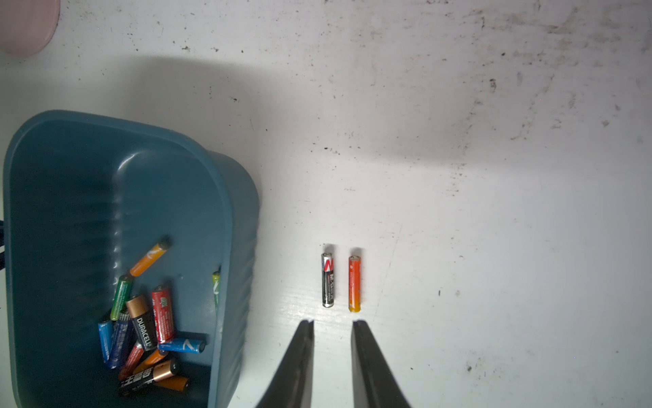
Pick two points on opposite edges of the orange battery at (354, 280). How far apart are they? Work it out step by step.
Physical size: about 4.5 cm
Edges: (354, 255), (354, 312)
Size in the image = 312 - 255 = 57 px
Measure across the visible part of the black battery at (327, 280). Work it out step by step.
Physical size: about 4.4 cm
Edges: (327, 252), (328, 307)
Size in the image = sqrt((328 - 327)^2 + (307 - 252)^2) = 55 px
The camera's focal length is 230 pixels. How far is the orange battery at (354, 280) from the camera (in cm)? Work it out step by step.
Distance from the camera = focal length * physical size / size in the image = 230 * 4.5 / 57 = 18.2 cm
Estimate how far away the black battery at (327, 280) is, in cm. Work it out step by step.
Distance from the camera = focal length * physical size / size in the image = 230 * 4.4 / 55 = 18.4 cm
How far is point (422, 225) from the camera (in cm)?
18.3
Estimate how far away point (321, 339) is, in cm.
20.5
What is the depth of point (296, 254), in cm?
19.9
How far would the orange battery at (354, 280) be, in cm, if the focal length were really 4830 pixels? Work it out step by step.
Distance from the camera = focal length * physical size / size in the image = 4830 * 4.5 / 57 = 381.3 cm
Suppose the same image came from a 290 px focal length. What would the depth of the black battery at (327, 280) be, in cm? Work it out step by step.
Distance from the camera = focal length * physical size / size in the image = 290 * 4.4 / 55 = 23.2 cm
